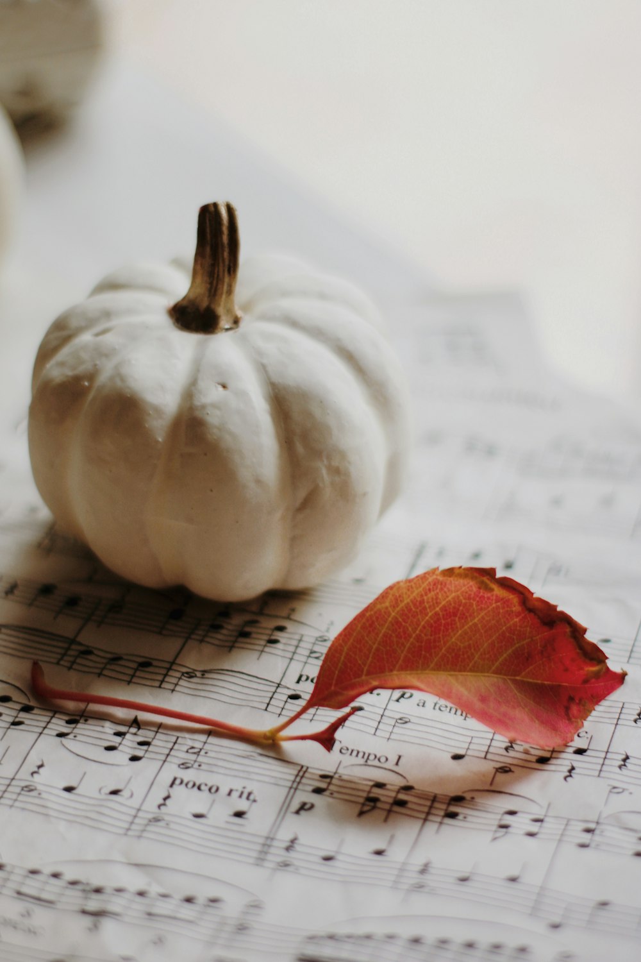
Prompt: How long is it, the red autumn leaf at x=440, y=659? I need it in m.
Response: around 0.096 m

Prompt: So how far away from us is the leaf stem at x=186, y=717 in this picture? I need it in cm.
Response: Depth: 25.3 cm.

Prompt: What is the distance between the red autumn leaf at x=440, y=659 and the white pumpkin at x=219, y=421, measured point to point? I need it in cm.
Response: approx 5.7 cm

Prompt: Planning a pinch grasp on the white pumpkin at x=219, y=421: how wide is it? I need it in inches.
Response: 2.8 in wide.

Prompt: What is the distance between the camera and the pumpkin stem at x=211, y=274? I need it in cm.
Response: It's roughly 26.8 cm from the lens.

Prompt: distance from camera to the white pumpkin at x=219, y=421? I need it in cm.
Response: Depth: 25.4 cm.

